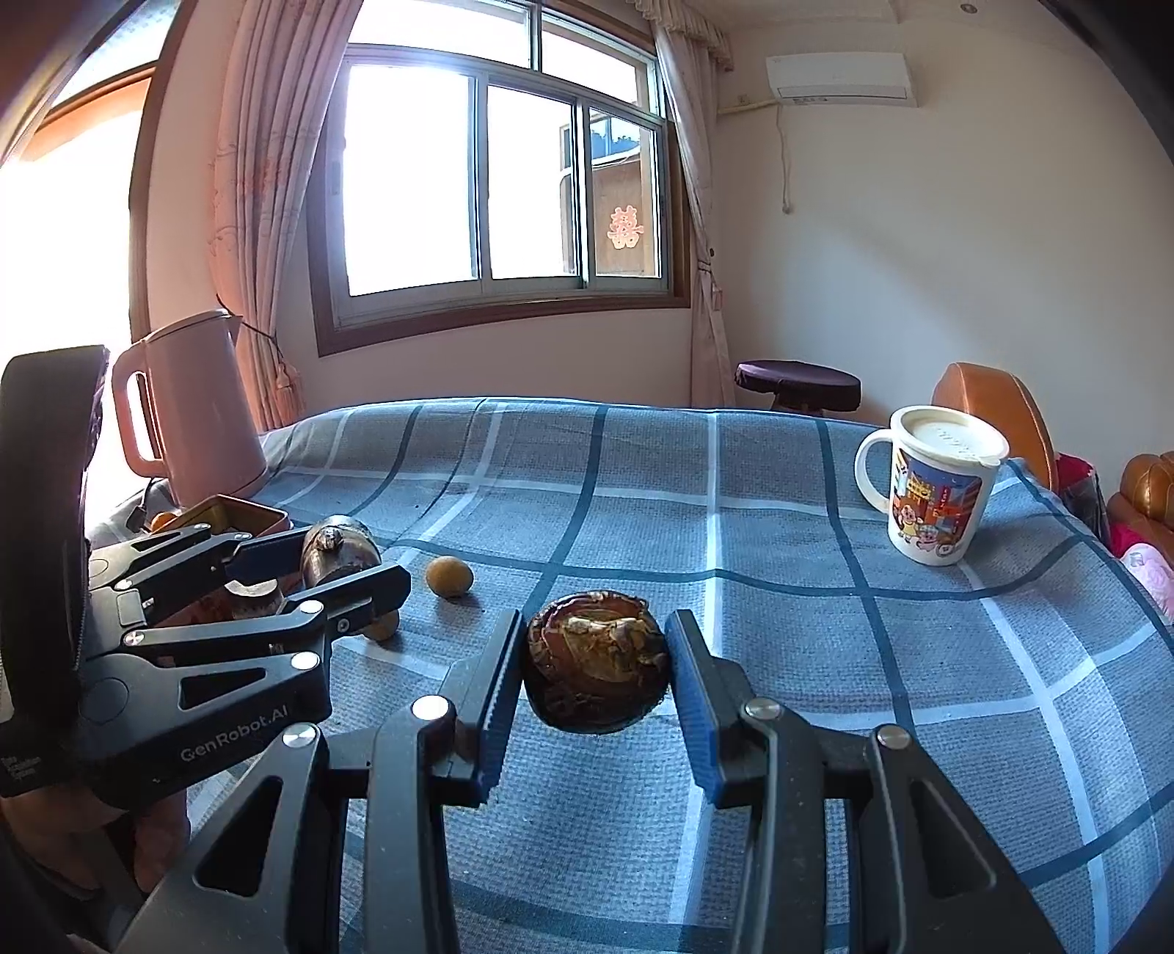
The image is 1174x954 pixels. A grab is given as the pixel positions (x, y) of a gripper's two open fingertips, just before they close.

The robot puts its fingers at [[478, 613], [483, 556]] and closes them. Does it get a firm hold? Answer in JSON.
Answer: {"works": false, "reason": "slips"}

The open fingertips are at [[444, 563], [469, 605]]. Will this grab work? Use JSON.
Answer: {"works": true}

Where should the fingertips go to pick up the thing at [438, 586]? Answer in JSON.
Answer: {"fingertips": [[395, 587], [509, 581]]}

